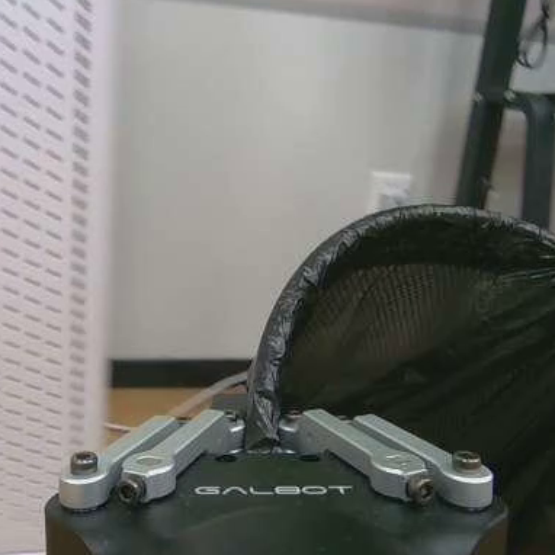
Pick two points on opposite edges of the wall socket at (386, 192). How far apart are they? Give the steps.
Actual size ≈ 7.6 cm
Edges: (369, 191), (409, 194)
Apparent size = √((409 − 369)² + (194 − 191)²) = 40 px
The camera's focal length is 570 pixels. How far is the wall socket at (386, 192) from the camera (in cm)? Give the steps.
Distance = focal length × actual size ÷ apparent size = 570 × 7.6 ÷ 40 = 108.3 cm
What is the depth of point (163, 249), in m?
1.033
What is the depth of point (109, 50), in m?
0.450
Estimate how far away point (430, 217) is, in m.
0.253
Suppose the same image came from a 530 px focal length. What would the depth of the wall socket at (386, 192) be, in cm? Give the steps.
Distance = focal length × actual size ÷ apparent size = 530 × 7.6 ÷ 40 = 100.7 cm
